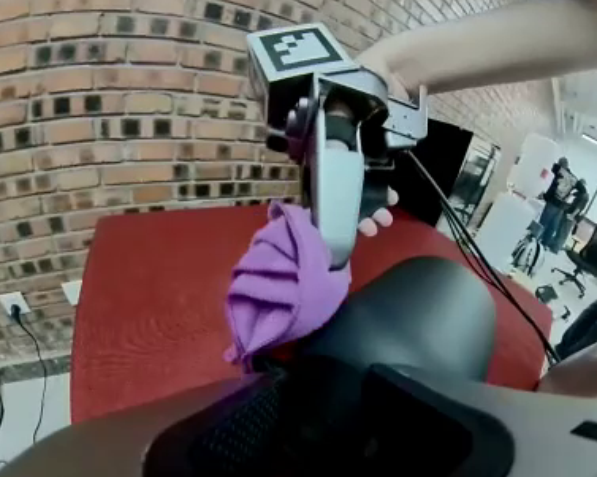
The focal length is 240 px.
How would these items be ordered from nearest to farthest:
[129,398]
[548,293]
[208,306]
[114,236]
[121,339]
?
1. [129,398]
2. [121,339]
3. [208,306]
4. [114,236]
5. [548,293]

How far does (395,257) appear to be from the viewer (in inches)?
18.02

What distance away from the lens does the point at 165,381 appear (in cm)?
18.7

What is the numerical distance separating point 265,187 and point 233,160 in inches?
5.85

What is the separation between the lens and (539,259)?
1.984 metres

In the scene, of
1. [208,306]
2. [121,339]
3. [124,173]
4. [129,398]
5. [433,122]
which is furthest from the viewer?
[433,122]

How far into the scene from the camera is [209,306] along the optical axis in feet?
0.900

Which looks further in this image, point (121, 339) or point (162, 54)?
point (162, 54)

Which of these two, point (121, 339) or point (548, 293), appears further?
point (548, 293)

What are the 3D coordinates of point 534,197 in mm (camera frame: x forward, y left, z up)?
(1141, -1557, 292)

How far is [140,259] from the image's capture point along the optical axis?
319 mm

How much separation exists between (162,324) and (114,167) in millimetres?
531

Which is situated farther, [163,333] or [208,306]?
[208,306]

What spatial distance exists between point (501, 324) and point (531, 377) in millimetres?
118

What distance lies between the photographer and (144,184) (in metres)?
0.610

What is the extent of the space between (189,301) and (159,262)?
9.4cm

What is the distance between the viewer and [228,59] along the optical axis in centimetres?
54.4

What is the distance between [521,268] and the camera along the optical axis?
2094 millimetres

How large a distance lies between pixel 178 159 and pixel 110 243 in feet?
1.221

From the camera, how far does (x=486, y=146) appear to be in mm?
639

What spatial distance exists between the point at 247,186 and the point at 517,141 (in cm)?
309.7

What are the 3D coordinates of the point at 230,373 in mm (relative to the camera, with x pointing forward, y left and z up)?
(207, 67, -126)

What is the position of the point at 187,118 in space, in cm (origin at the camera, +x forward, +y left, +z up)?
(57.9, 29.8, 31.7)
